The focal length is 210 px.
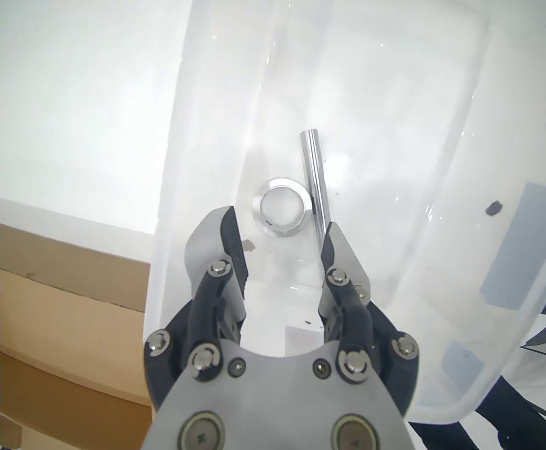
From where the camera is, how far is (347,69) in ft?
0.505

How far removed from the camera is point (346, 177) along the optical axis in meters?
0.174

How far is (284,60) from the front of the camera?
0.154 m

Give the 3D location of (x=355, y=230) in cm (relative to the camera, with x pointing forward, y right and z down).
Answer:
(18.5, 7.6, 0.4)

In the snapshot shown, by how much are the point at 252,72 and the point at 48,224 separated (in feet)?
0.799

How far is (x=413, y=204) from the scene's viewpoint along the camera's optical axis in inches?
6.97

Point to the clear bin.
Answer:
(199, 149)

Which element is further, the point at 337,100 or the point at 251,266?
the point at 251,266

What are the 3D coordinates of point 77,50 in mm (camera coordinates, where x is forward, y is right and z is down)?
(154, -165, -149)

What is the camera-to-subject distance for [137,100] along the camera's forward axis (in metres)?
0.163

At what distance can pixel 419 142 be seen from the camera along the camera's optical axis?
165 mm

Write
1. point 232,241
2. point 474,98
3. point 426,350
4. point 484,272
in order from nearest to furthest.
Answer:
1. point 232,241
2. point 474,98
3. point 484,272
4. point 426,350

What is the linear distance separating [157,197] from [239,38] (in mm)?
145

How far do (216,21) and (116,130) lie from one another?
121 millimetres

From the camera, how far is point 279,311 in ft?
0.669

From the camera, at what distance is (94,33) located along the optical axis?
0.150 m

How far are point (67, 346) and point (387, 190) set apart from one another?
1.305 feet
